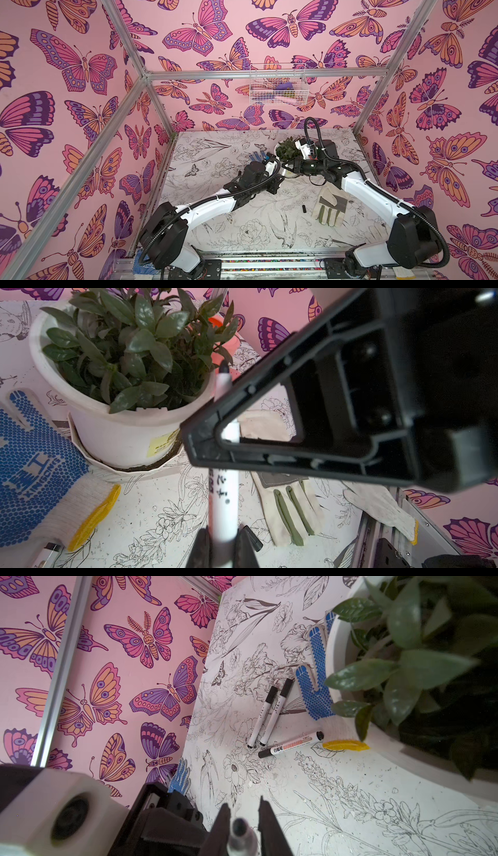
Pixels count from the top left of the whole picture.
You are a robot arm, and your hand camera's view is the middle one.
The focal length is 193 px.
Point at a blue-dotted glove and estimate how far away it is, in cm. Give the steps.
Location: (11, 465)
Edges: (38, 398), (38, 539)
Size in the image = 539 − 398 = 141 px
Actual size ≈ 16.9 cm
Depth = focal length × actual size / size in the image = 193 × 16.9 / 141 = 23.1 cm
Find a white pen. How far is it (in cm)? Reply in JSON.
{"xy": [223, 501], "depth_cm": 8.1}
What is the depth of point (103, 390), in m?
0.150
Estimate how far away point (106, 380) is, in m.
0.153
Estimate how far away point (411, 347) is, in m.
0.063
